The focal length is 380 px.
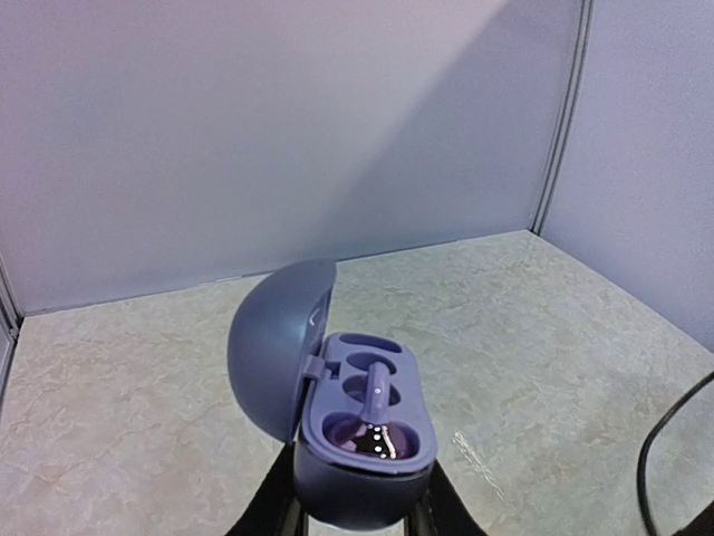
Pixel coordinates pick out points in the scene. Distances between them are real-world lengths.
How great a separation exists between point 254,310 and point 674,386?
0.69 m

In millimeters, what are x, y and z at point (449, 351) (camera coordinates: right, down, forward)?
(130, 120, 500)

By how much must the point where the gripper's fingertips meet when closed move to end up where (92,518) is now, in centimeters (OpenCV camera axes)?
(-23.6, 17.7, 13.9)

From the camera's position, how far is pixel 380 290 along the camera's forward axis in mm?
612

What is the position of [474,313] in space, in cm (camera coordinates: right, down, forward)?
(19.3, 8.0, 58.3)

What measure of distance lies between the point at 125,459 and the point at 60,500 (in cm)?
8.4

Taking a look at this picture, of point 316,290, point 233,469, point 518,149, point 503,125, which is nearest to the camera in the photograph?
point 316,290

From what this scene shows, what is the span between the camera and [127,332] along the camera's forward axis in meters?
0.45

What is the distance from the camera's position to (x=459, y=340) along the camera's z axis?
52.2 centimetres

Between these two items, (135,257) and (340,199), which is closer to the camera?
(135,257)

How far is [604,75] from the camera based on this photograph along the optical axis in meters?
0.71

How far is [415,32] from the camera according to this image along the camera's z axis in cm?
54.9

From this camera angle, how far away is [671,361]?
0.50 meters

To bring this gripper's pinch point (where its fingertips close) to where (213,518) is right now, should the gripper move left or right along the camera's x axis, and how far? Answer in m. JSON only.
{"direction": "left", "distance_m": 0.123}

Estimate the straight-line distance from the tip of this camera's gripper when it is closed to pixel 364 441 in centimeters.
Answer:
3.5

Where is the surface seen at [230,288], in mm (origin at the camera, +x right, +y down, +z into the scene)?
(-192, 40, 571)

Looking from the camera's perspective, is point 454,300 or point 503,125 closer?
point 454,300

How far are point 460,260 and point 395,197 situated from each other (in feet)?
0.60

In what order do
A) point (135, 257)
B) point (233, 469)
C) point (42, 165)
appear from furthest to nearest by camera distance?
1. point (135, 257)
2. point (42, 165)
3. point (233, 469)

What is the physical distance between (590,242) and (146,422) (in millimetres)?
989

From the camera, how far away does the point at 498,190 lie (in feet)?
2.74

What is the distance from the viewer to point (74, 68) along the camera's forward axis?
348mm

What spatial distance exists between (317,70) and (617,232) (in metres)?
0.76

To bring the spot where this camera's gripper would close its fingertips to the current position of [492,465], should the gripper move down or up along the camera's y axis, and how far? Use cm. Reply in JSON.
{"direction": "down", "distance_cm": 15.9}

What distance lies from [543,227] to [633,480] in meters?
0.78

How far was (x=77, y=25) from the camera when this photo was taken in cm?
32.2
